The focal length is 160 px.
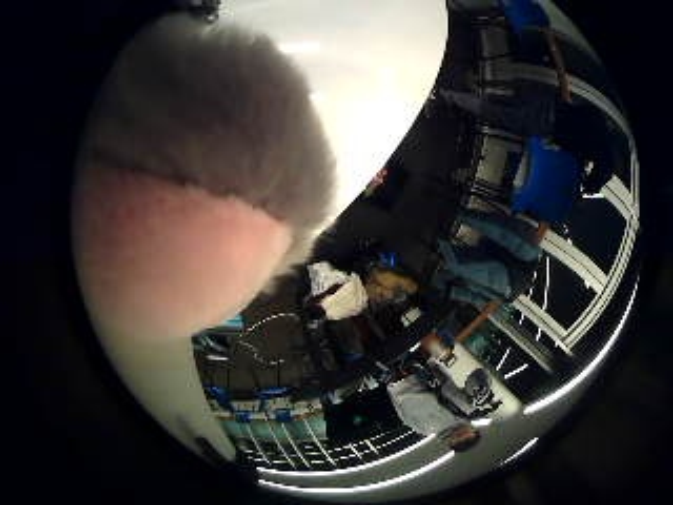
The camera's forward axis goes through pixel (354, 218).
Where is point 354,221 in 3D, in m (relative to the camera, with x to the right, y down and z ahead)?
(-0.013, 0.051, 1.130)

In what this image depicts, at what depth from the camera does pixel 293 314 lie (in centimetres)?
129.4

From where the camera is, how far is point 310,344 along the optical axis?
0.740 metres

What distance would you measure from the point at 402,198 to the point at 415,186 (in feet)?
0.543

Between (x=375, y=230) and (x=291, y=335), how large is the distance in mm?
1599

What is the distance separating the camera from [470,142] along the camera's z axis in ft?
4.690

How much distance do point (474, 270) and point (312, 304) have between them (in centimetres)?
107.9

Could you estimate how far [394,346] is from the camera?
62.1cm

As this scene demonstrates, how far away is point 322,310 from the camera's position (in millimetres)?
1023

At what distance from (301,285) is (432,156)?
154.6 centimetres

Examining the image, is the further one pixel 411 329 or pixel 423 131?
pixel 423 131

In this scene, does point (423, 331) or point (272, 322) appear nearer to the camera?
point (423, 331)

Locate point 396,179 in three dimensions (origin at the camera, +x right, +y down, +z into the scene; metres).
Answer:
(0.256, -0.222, 0.961)

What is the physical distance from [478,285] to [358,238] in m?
0.984

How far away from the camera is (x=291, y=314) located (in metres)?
1.268

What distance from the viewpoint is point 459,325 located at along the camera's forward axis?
202.1 cm

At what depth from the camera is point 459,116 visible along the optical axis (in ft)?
3.979

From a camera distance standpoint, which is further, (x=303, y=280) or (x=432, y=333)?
(x=303, y=280)

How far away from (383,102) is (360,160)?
0.071 metres

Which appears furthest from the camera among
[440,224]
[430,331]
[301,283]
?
[440,224]

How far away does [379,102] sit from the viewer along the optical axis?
142 millimetres

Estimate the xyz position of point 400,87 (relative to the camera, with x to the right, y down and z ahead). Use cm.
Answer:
(5.2, -14.8, 14.5)

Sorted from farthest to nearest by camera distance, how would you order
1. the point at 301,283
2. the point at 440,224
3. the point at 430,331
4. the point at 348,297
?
1. the point at 440,224
2. the point at 301,283
3. the point at 348,297
4. the point at 430,331
